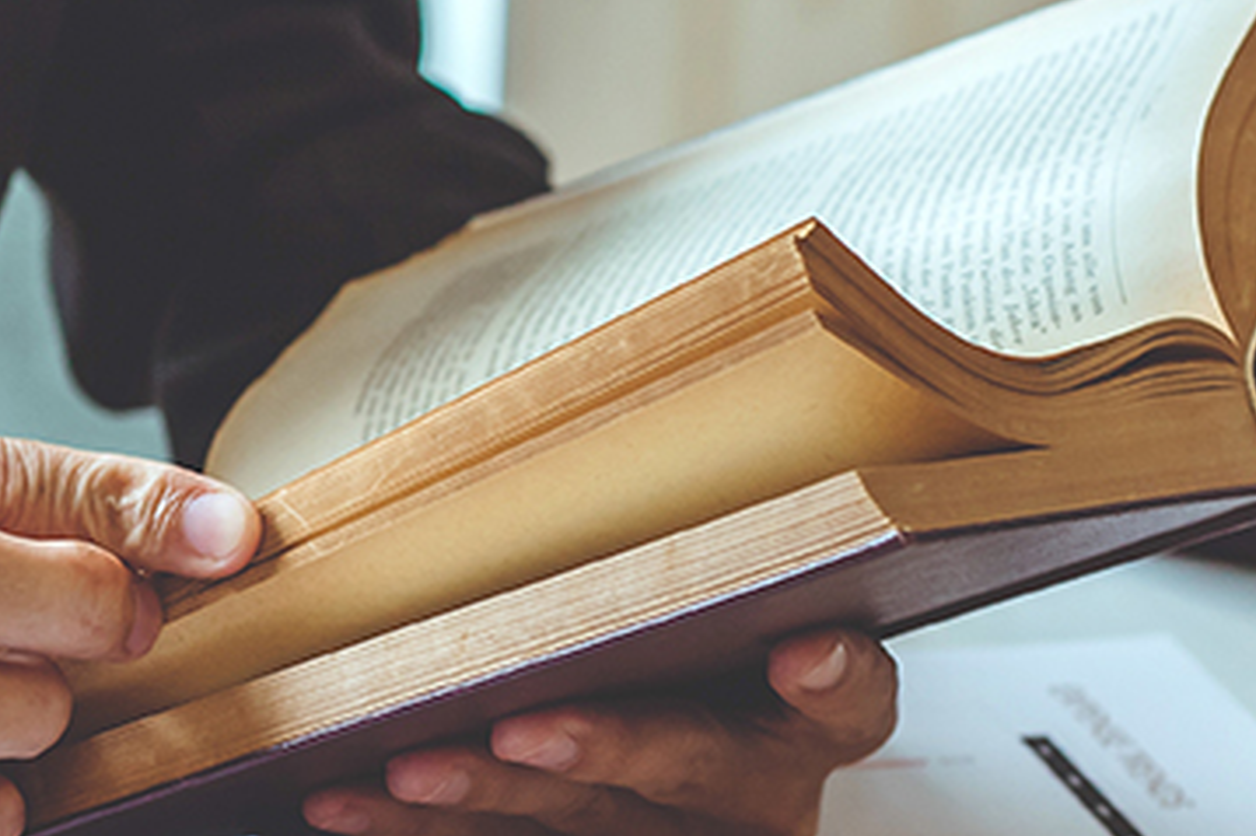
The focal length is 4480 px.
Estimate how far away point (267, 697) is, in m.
0.737
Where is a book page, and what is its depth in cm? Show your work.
Position in the image: (886, 166)
Edges: (225, 428), (1254, 19)
Size in the image = sqrt((1254 - 225)^2 + (428 - 19)^2) = 1107 px
Real size: about 21.0 cm
Depth = focal length * real size / size in the image = 4480 * 21.0 / 1107 = 85.0 cm
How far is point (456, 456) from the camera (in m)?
0.718
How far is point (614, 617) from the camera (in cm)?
70.7
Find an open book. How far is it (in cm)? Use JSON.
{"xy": [764, 390], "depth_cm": 70.0}
